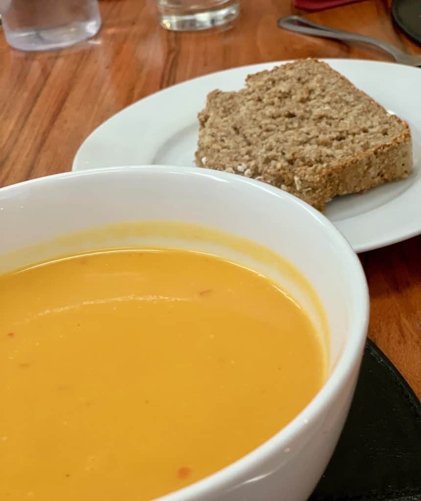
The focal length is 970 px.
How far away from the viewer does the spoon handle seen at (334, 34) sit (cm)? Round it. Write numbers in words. Sixty-three centimetres
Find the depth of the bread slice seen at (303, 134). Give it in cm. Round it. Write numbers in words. Fifty centimetres
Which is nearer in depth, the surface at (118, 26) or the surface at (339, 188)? The surface at (339, 188)
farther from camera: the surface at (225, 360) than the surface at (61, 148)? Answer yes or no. No
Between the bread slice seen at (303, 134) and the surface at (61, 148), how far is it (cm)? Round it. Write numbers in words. Fourteen centimetres
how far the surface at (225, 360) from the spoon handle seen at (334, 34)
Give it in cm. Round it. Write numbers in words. Thirty-four centimetres
